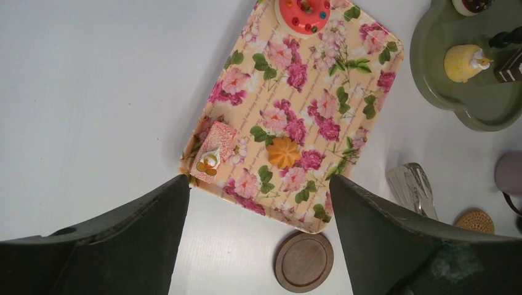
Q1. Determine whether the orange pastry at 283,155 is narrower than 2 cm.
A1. No.

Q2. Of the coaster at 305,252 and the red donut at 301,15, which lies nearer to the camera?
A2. The red donut.

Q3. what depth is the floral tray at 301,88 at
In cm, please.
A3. About 34.1 cm.

